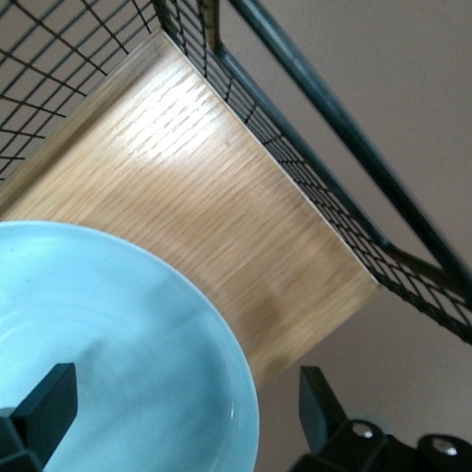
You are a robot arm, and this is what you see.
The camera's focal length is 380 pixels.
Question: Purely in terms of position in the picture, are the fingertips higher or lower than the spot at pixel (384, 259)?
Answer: lower

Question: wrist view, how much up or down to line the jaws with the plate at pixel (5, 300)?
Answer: up by 3.0 centimetres

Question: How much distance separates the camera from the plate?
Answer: approximately 17.2 centimetres

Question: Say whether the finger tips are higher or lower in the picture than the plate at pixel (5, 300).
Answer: lower

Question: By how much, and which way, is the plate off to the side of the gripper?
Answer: left by 8.6 centimetres

